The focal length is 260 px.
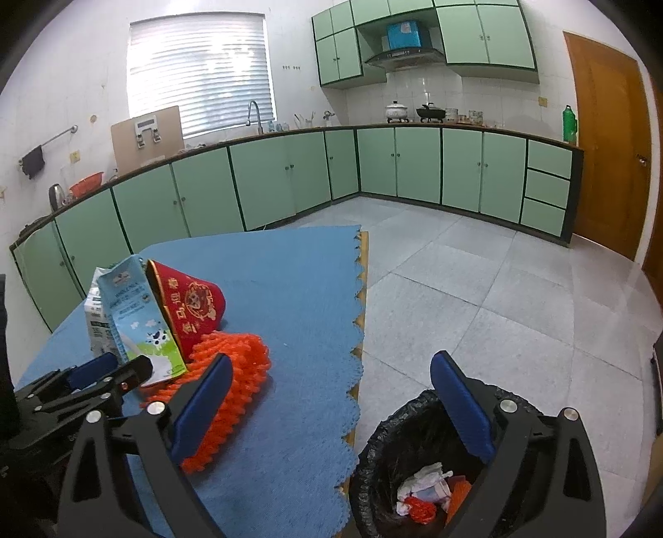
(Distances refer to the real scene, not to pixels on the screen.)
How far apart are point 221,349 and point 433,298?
40.49 inches

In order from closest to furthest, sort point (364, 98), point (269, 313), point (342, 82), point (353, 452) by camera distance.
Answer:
point (353, 452) < point (269, 313) < point (342, 82) < point (364, 98)

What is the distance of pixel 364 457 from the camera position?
290mm

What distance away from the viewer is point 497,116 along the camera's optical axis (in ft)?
5.254

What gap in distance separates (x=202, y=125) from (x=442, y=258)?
215.7cm

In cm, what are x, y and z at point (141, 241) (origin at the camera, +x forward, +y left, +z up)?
(128.5, 122.9, 25.2)

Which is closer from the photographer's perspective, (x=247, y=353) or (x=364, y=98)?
(x=247, y=353)

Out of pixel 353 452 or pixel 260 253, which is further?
pixel 260 253

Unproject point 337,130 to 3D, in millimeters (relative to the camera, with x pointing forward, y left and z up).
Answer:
(2108, -41, 1431)

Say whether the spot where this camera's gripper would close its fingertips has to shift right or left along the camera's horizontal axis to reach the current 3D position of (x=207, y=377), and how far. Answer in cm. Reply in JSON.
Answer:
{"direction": "left", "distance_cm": 5.2}

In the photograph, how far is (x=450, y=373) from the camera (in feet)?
0.306

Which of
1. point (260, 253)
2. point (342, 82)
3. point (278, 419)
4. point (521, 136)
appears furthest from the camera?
point (342, 82)

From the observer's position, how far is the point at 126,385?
0.114 m

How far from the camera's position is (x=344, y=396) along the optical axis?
167 mm

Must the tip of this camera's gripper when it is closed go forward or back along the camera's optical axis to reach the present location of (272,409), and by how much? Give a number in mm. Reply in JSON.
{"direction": "forward", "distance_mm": 34}

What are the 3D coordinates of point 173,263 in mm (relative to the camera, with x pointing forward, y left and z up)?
(415, 302, 33)

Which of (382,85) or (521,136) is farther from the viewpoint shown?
(382,85)

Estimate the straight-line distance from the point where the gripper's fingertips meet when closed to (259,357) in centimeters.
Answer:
6.9

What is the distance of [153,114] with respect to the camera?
1.148 m

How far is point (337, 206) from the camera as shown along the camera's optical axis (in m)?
2.380

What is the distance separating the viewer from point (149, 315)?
0.574 feet

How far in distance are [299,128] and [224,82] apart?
97.3 cm

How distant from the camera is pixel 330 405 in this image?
0.529 ft

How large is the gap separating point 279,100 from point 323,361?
2.745 m

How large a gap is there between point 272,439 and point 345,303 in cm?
15.0

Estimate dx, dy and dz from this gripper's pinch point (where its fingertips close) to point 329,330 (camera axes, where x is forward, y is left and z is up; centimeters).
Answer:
(9.7, 0.4, -0.8)

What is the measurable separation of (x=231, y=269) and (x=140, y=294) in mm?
189
